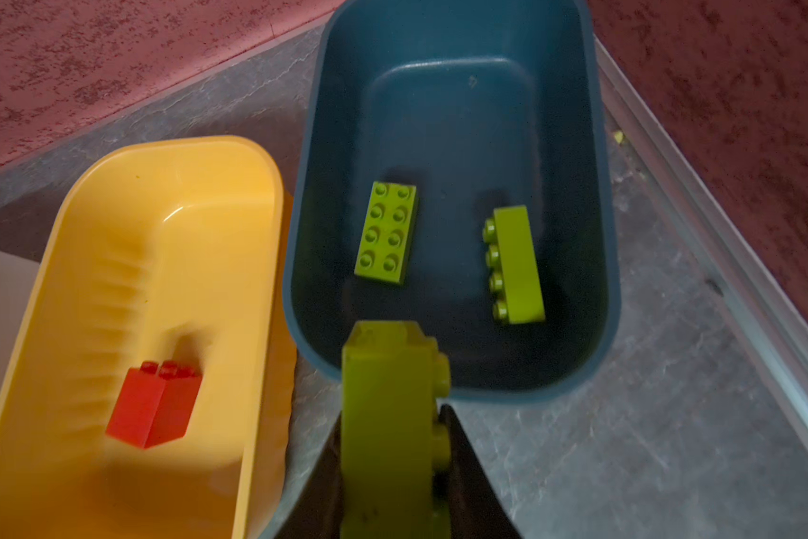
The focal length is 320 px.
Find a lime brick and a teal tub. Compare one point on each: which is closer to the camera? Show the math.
Lime brick: at (386, 388), depth ≈ 6.9 cm
Teal tub: at (590, 191), depth ≈ 16.3 cm
Compare the depths: 6.9 < 16.3
Closer: lime brick
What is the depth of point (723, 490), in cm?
17.0
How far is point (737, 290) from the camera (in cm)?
20.8
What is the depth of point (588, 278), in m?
0.161
